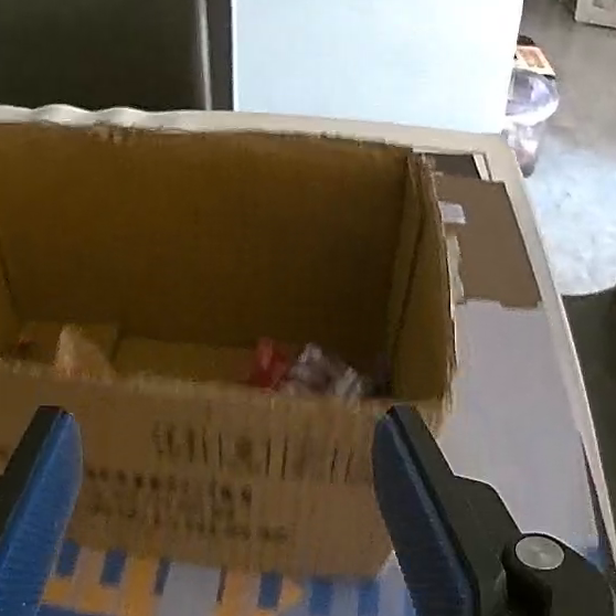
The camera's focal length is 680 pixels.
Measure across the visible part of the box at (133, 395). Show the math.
Real size ≈ 19.8 cm
Opposite edges: (121, 549), (155, 130)
Size in the image = sqrt((155 - 121)^2 + (549 - 130)^2) = 420 px
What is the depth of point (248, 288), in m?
0.368
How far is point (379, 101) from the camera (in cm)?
143.2
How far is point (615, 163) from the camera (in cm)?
198.9
